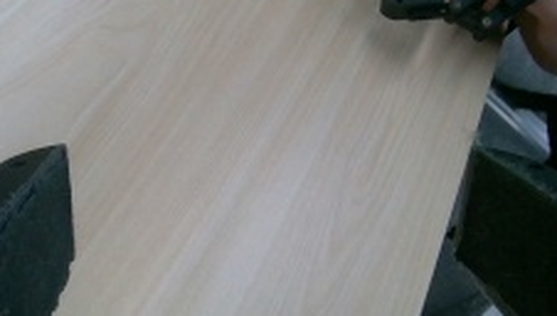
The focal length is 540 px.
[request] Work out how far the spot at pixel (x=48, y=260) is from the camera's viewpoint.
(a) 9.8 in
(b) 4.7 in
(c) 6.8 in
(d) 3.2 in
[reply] (d)
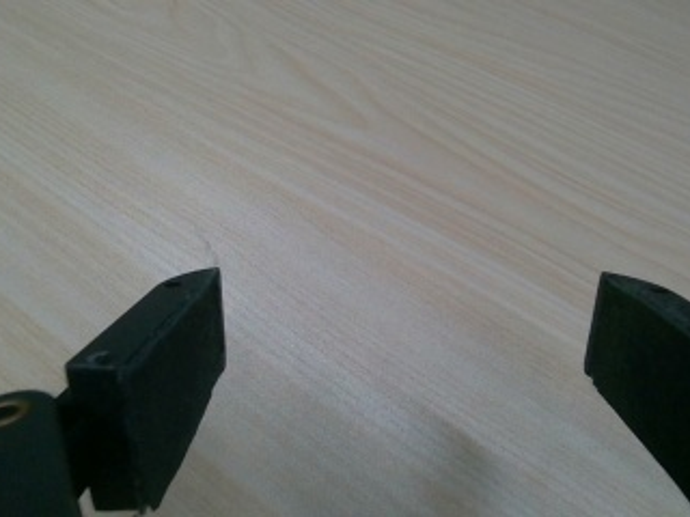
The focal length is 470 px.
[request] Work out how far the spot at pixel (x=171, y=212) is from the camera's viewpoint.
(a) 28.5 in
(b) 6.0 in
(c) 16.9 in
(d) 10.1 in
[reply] (b)
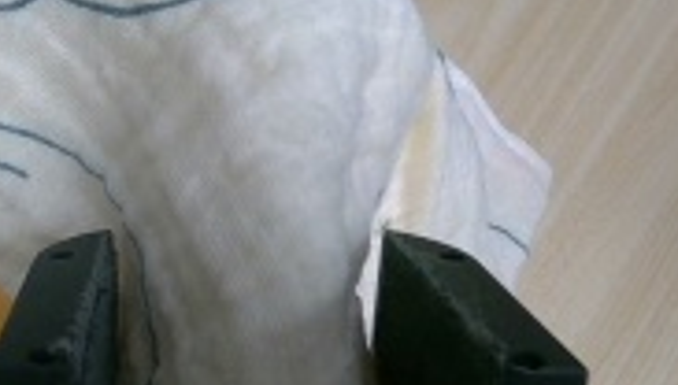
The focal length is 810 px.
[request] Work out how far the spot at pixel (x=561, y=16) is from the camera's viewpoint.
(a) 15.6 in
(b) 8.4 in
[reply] (b)
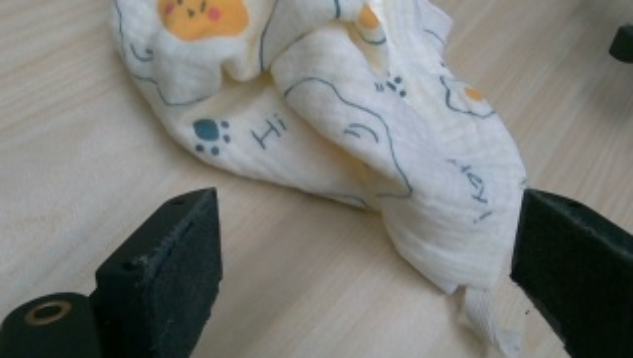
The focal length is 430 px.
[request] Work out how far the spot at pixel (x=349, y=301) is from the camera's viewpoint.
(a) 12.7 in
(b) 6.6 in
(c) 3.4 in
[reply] (b)
